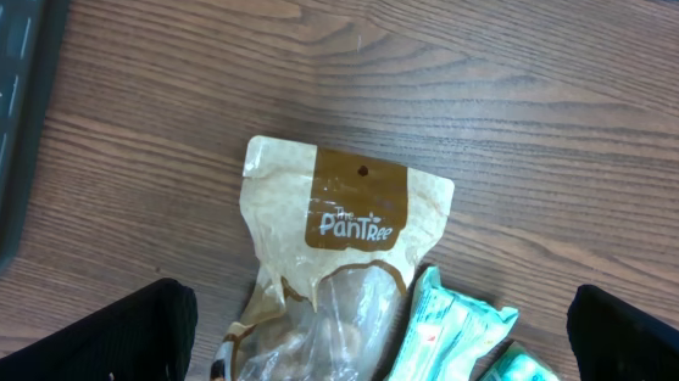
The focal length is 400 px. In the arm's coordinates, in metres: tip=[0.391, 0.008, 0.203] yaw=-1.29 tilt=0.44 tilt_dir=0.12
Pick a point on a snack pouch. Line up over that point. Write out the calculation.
Snack pouch: pixel (345, 211)
Where the gripper would land: (358, 211)
Gap right in the picture ≈ -0.008 m
Gap up in the picture ≈ 0.000 m
Picture right, in the arm's axes = (cos(yaw), sin(yaw)) = (cos(-1.29), sin(-1.29)) = (0.277, -0.961)
Picture up, in the arm's axes = (-sin(yaw), cos(yaw)) = (0.961, 0.277)
Move = gap right · picture right + gap up · picture up = -0.008 · (0.277, -0.961) + 0.000 · (0.961, 0.277) = (-0.002, 0.008) m
Goal = tip + move = (0.391, 0.008) + (-0.002, 0.008) = (0.389, 0.016) m
Length of the move = √((-0.002)² + 0.008²) = 0.008 m
Lined up to begin with (within 0.02 m)? 0.008 < 0.02, so yes
